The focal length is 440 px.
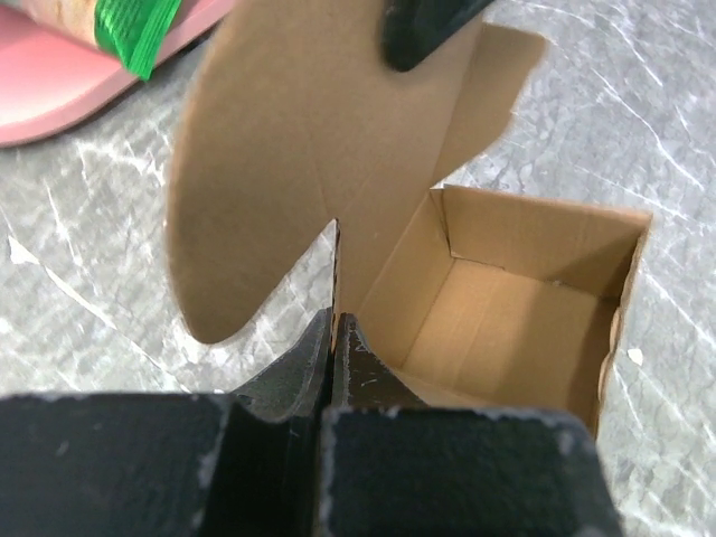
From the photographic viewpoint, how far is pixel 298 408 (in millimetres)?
72

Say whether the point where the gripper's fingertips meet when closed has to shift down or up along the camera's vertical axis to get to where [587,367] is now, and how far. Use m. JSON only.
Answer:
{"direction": "down", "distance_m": 0.033}

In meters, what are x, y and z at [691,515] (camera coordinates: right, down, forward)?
(0.173, 0.126, 0.224)

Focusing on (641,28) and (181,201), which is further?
(641,28)

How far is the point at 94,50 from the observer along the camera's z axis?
0.311 metres

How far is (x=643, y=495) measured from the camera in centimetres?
22.7

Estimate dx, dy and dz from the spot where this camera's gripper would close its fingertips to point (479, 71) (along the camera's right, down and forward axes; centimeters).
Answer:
(5.5, -9.8, 2.5)

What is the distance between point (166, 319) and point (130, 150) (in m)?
0.136

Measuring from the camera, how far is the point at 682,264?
0.287 metres

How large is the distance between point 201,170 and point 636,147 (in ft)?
1.187

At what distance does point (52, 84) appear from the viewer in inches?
11.72

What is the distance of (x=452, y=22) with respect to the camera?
92 mm

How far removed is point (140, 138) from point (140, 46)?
0.200ft

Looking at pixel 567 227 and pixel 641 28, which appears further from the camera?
pixel 641 28

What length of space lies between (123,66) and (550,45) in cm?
34.4

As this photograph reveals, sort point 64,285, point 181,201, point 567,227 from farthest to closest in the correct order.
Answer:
point 64,285, point 567,227, point 181,201

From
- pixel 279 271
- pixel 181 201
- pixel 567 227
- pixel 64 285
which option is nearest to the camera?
pixel 181 201

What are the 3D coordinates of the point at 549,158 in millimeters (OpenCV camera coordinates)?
(143, -83, 321)

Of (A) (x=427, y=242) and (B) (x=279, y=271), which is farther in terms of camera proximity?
(A) (x=427, y=242)

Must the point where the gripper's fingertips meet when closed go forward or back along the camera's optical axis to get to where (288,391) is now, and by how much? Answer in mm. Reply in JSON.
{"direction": "back", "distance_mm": 67}

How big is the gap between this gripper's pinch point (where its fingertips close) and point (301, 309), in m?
0.118

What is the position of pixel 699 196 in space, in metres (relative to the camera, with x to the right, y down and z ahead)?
(0.247, -0.054, 0.311)

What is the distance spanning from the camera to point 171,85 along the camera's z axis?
0.339 m

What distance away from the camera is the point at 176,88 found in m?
0.338

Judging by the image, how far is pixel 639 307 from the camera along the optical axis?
27.3 centimetres

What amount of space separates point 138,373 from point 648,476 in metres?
0.284

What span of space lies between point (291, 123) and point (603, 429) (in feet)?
0.810
